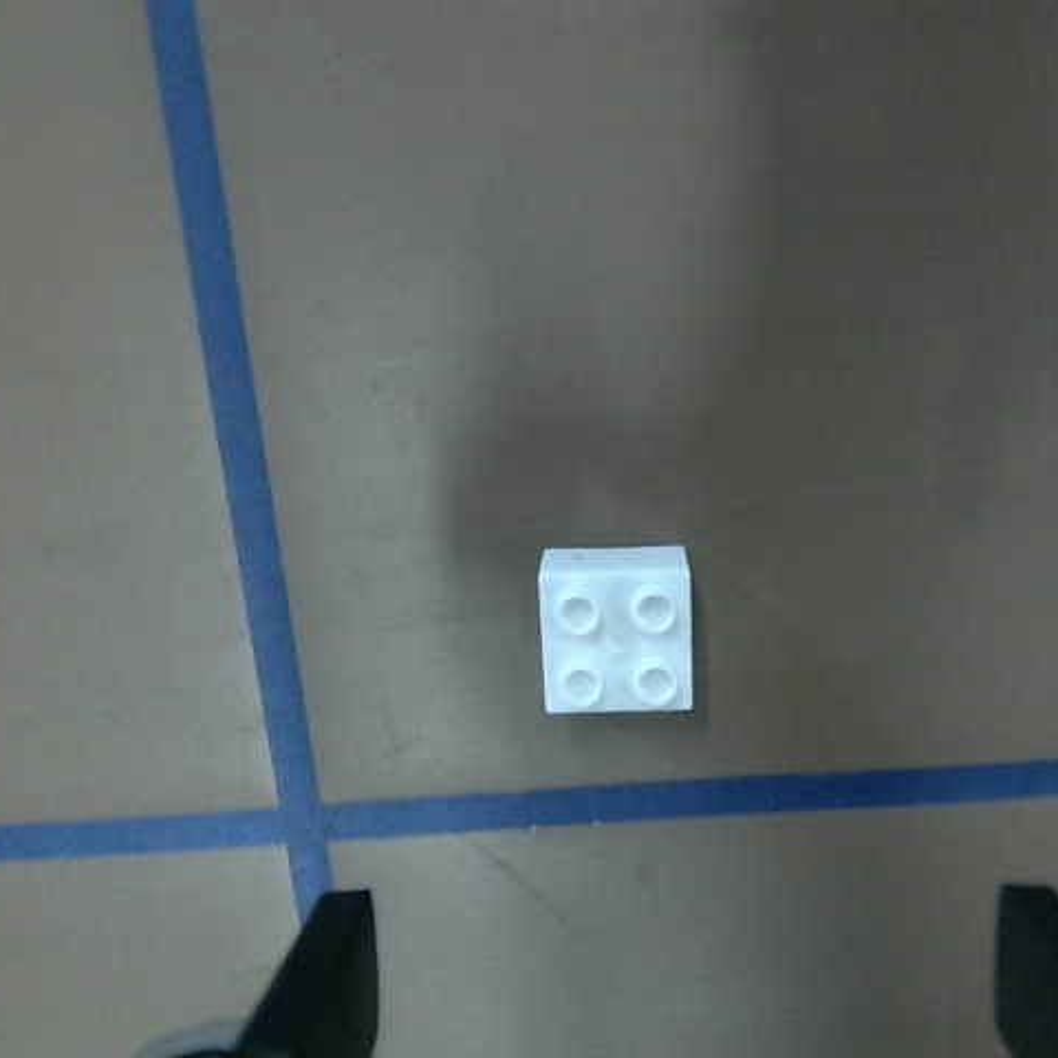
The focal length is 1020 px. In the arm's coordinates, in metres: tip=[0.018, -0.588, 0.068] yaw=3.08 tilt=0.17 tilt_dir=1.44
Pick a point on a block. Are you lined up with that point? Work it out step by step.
Block: at (613, 605)
Spot straight below the gripper: (672, 721)
Gap right in the picture ≈ -0.012 m
Gap up in the picture ≈ 0.026 m
Picture right, in the arm's axes = (cos(yaw), sin(yaw)) = (cos(3.08), sin(3.08)) = (-0.998, 0.062)
Picture up, in the arm's axes = (-sin(yaw), cos(yaw)) = (-0.062, -0.998)
Move = gap right × picture right + gap up × picture up = -0.012 × (-0.998, 0.062) + 0.026 × (-0.062, -0.998) = (0.010, -0.027) m
New position = tip + move = (0.018, -0.588) + (0.010, -0.027) = (0.028, -0.615) m
Distance to move = √(0.010² + (-0.027)²) = 0.029 m
Lined up (within 0.02 m)? 0.029 ≥ 0.02, so no
